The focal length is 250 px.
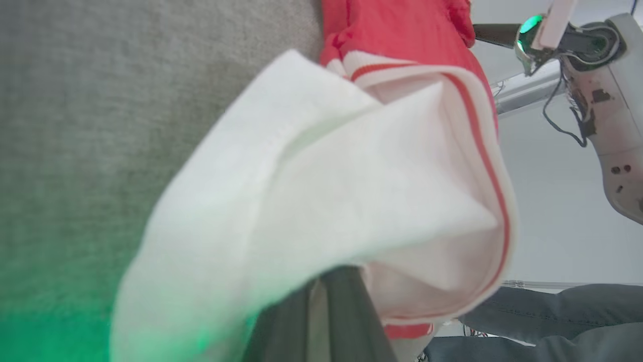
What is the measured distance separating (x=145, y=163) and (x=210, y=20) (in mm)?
44

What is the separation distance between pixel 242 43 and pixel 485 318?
108.8cm

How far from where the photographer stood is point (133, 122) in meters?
0.06

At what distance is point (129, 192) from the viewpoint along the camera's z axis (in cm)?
6.0

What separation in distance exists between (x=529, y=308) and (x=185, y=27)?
1.07 metres

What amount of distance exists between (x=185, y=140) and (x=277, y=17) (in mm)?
59

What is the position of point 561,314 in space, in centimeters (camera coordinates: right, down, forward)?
(70.3, 40.5, 66.6)

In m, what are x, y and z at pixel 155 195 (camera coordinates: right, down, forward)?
(-0.044, 0.006, 0.065)

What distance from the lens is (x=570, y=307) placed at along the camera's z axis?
660mm

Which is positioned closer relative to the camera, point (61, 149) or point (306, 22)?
point (61, 149)

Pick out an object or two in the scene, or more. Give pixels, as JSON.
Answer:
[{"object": "white sleeve", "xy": [326, 186]}]

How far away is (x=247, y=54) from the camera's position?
0.268 ft

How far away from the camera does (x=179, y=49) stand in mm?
64

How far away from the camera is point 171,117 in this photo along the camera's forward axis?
0.07m

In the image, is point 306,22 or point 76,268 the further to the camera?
point 306,22

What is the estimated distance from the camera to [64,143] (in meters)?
0.05

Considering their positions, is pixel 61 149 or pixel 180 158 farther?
pixel 180 158

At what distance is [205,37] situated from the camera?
0.226 feet
